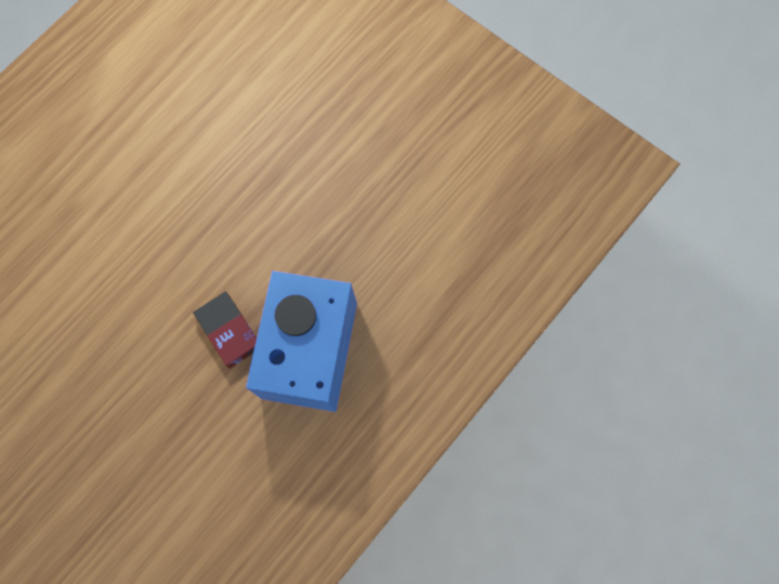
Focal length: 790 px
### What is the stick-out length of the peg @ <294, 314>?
7 millimeters.

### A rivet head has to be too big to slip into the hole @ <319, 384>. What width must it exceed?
7 millimeters.

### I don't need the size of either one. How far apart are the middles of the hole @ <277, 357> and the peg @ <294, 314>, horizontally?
41 millimeters.

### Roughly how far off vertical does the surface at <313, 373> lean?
90 degrees.

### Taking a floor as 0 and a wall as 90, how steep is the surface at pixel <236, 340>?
0 degrees.

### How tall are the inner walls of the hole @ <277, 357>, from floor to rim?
23 millimeters.

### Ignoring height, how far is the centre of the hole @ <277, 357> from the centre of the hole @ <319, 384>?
48 millimeters.

